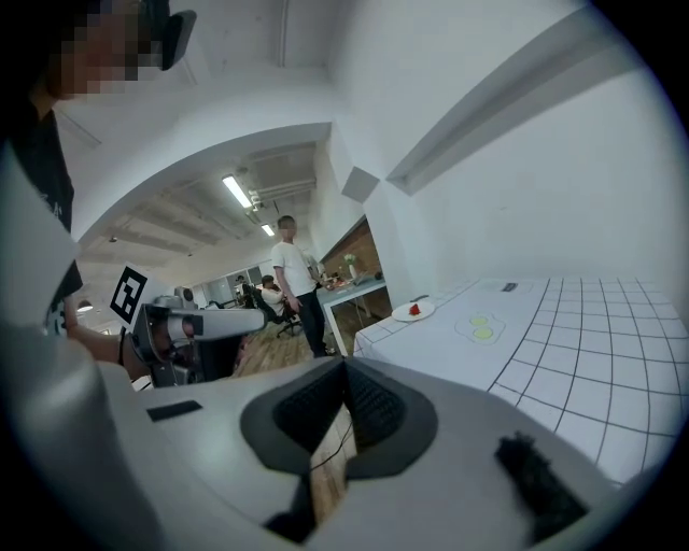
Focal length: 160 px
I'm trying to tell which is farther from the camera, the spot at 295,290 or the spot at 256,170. The spot at 256,170.
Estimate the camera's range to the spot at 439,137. 0.60 m.
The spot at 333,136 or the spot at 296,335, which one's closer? The spot at 333,136.
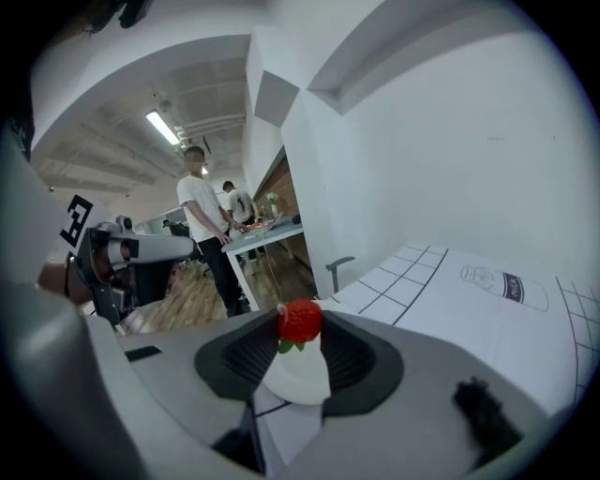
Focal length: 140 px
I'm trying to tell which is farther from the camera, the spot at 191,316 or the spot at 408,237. The spot at 191,316.
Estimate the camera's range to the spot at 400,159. 0.42 m.
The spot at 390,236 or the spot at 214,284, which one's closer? The spot at 390,236.
